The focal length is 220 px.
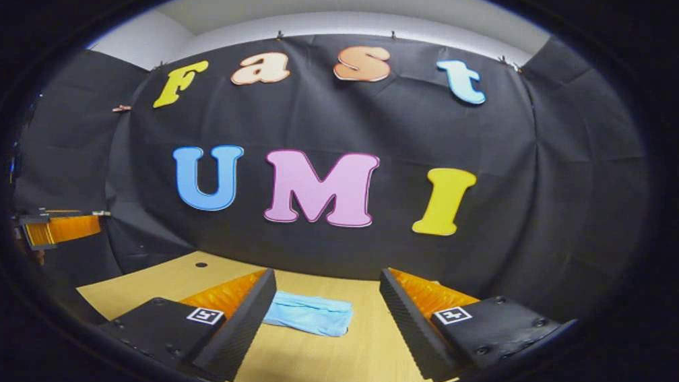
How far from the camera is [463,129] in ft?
1.925

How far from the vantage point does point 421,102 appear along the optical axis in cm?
57.9

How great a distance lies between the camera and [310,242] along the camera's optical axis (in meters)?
0.692

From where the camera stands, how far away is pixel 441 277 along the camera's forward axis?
68.3 cm

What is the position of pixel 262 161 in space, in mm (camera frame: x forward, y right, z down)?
(650, -235, -107)

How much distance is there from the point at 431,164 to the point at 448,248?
324 mm

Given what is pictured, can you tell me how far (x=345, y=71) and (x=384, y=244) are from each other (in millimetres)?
617

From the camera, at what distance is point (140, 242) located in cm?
63.7

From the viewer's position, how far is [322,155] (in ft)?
2.083

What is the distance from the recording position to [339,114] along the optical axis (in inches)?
23.71

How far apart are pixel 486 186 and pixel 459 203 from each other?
0.122 m

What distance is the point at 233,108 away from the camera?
0.623m

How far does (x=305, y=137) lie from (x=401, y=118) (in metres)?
0.286

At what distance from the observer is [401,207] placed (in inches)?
25.56

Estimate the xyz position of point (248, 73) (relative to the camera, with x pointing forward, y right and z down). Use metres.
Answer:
(0.602, -0.289, -0.455)

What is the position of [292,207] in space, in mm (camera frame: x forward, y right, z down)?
(672, -145, 55)

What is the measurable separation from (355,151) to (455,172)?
0.314 metres

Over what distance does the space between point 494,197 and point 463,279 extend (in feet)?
1.189
